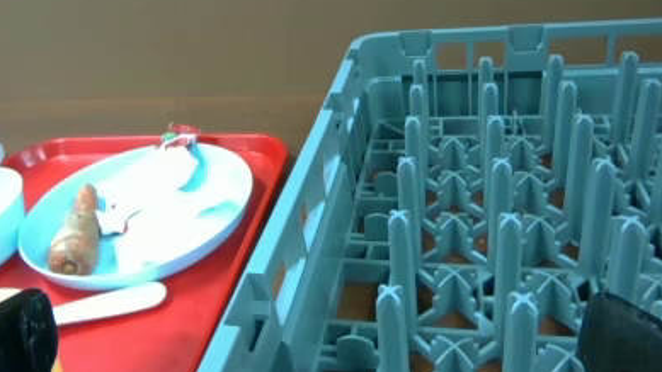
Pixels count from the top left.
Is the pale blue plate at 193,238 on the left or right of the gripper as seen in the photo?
left

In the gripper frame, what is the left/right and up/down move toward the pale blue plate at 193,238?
left 95 mm; down 184 mm

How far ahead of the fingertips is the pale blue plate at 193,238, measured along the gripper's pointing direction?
265 mm

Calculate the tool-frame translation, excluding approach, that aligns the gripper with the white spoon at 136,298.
left 121 mm; down 189 mm

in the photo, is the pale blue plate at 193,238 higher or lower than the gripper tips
higher

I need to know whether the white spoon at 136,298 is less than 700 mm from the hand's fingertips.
yes

